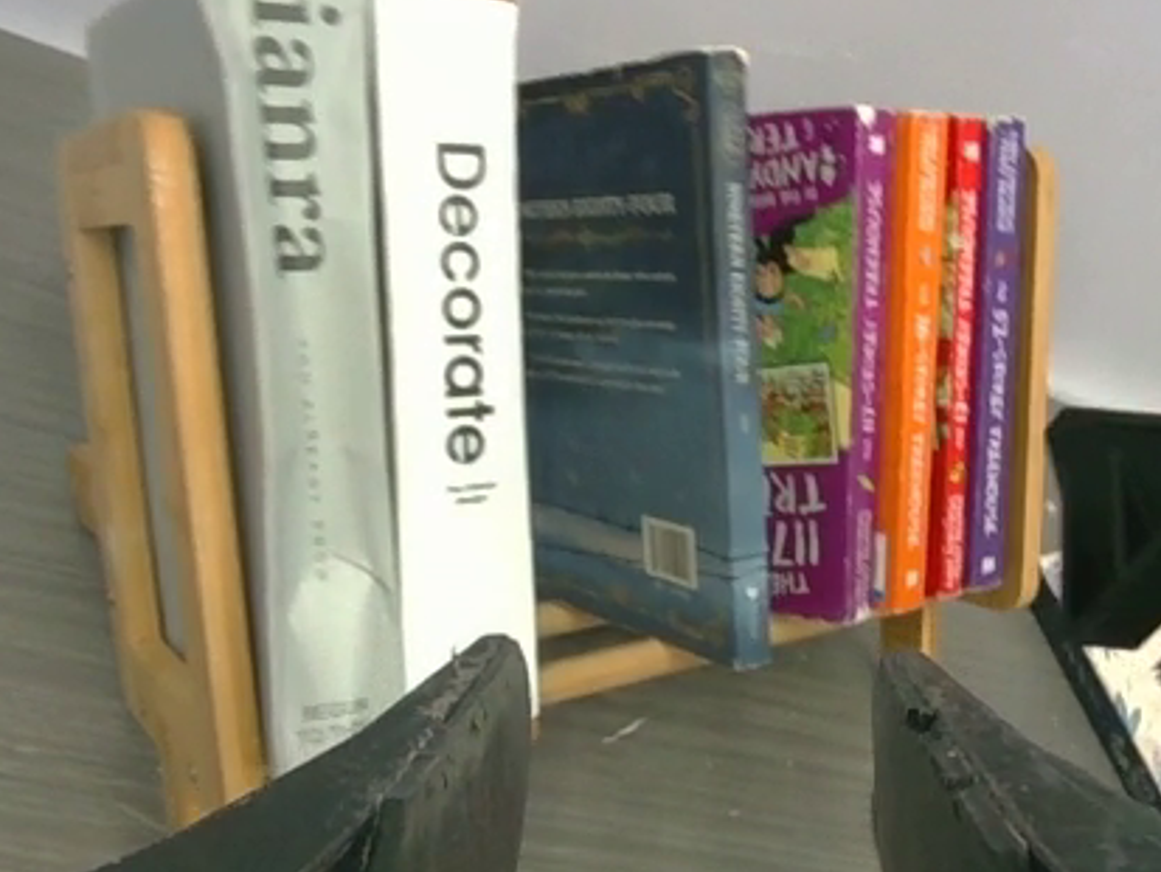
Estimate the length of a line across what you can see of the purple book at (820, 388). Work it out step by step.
Actual size ≈ 19.0 cm
Endpoints: (820, 111), (820, 617)
Apparent size = 617 - 111 = 506 px
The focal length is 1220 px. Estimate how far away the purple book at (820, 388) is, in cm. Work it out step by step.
Depth = focal length * actual size / apparent size = 1220 * 19.0 / 506 = 45.8 cm
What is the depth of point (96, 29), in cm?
37.4
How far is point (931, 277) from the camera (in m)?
0.472
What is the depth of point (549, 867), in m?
0.492
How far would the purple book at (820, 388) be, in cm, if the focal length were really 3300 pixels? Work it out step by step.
Depth = focal length * actual size / apparent size = 3300 * 19.0 / 506 = 123.9 cm
